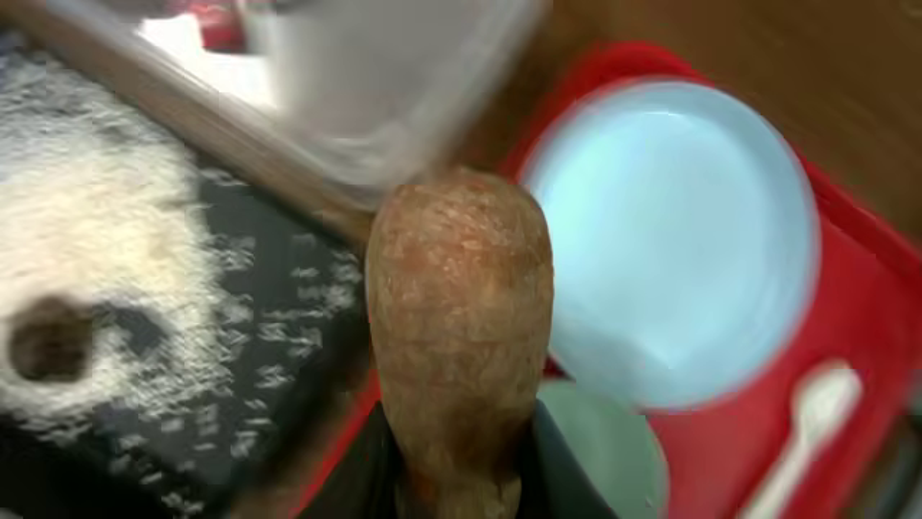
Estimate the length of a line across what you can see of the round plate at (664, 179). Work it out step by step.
Physical size ≈ 18.9 cm
Edges: (650, 83), (703, 402)
Size in the image = √((703 − 650)² + (402 − 83)²) = 323 px
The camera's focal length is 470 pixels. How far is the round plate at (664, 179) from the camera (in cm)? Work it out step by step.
Depth = focal length × physical size ÷ size in the image = 470 × 18.9 ÷ 323 = 27.5 cm
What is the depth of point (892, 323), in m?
0.306
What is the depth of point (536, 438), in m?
0.075
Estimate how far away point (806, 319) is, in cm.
30.7
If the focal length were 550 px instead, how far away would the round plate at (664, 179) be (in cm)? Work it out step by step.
Depth = focal length × physical size ÷ size in the image = 550 × 18.9 ÷ 323 = 32.2 cm
